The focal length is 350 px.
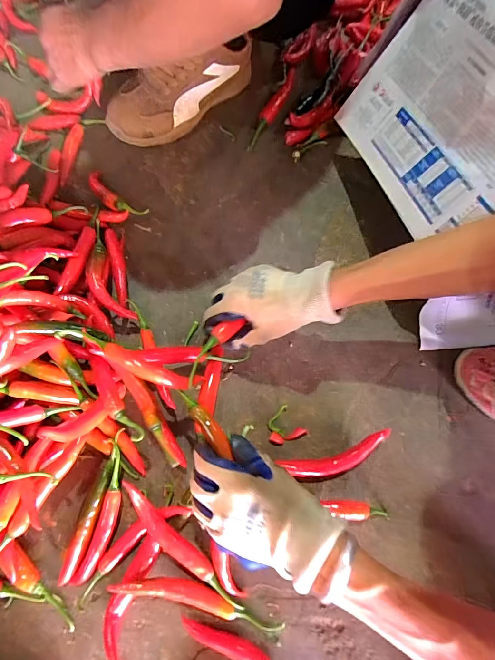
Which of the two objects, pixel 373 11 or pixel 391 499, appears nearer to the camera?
pixel 391 499

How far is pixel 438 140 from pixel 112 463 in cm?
51.2

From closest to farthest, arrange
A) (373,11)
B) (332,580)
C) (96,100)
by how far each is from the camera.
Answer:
(332,580), (96,100), (373,11)

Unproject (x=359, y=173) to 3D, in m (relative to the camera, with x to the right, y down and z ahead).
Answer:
(0.160, -0.230, 0.562)

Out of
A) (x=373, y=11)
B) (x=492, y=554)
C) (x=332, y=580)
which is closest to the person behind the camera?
(x=332, y=580)

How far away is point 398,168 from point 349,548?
1.404 feet

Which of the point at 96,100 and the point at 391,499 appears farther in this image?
the point at 96,100

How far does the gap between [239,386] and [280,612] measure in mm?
242

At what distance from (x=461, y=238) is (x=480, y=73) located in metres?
0.177

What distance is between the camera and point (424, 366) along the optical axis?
0.477m

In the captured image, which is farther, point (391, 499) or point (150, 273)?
point (150, 273)

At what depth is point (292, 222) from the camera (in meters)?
0.527

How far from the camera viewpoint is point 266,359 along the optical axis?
45.3 cm

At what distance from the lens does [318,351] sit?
466 millimetres

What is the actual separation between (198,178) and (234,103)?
0.500 ft

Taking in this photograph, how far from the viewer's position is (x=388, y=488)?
1.368ft

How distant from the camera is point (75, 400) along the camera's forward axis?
37.4cm

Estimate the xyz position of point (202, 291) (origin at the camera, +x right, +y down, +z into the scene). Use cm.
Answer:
(-6.5, -5.0, 47.1)

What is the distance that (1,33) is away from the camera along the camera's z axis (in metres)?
0.571

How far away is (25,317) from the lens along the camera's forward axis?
0.351 metres

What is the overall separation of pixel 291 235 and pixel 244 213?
7.7cm

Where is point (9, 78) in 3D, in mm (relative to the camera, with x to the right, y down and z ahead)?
(-400, -418, 561)

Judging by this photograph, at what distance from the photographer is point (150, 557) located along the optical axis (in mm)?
345
